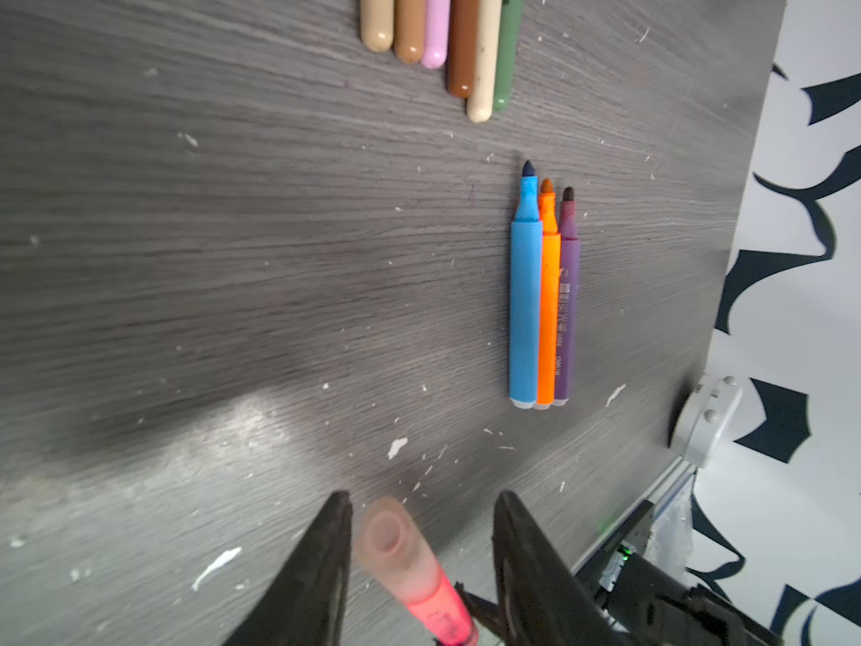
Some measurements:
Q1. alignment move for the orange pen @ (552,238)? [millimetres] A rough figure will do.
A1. Right by 70 mm, up by 34 mm.

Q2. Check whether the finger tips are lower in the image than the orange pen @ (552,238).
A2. Yes.

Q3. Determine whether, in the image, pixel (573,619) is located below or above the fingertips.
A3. Below.

